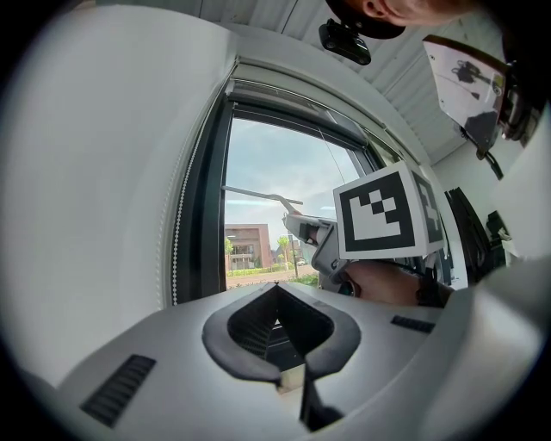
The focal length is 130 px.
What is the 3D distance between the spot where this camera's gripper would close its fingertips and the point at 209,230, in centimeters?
17.1

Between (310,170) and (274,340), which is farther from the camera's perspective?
(310,170)

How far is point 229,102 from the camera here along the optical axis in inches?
15.39

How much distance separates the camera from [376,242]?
0.248 ft

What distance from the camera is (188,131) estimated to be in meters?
0.200

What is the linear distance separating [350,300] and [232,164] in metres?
0.457

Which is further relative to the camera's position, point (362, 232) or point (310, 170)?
point (310, 170)

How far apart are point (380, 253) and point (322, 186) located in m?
0.486

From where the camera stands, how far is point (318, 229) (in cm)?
14.7

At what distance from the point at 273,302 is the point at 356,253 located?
75 mm

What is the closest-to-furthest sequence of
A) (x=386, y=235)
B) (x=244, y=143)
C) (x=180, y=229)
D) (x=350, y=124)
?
(x=386, y=235)
(x=180, y=229)
(x=244, y=143)
(x=350, y=124)

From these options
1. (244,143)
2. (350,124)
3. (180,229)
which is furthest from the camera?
(350,124)

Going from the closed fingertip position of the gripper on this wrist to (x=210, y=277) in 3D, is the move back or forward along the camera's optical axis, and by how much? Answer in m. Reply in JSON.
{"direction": "forward", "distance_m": 0.082}

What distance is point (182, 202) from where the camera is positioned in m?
0.188

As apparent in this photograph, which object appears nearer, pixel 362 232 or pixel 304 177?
pixel 362 232

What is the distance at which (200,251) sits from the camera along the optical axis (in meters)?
0.201

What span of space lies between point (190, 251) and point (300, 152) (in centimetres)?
56.3

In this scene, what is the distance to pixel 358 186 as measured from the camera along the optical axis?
9.2cm

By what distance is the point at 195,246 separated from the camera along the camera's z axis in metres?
0.193

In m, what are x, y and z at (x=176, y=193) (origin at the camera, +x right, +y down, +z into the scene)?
(-0.158, -0.042, 0.175)

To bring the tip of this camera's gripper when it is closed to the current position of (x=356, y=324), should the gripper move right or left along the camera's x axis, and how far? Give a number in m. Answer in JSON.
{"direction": "right", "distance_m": 0.031}

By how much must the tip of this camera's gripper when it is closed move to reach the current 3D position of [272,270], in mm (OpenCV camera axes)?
(-17, 87, 237)

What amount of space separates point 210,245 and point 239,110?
531 millimetres

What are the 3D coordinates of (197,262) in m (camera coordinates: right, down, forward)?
(-0.130, 0.071, 0.193)

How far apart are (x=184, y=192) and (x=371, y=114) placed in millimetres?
1869

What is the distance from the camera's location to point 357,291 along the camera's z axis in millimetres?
112

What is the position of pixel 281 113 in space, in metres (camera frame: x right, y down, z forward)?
(0.024, -0.461, 0.472)
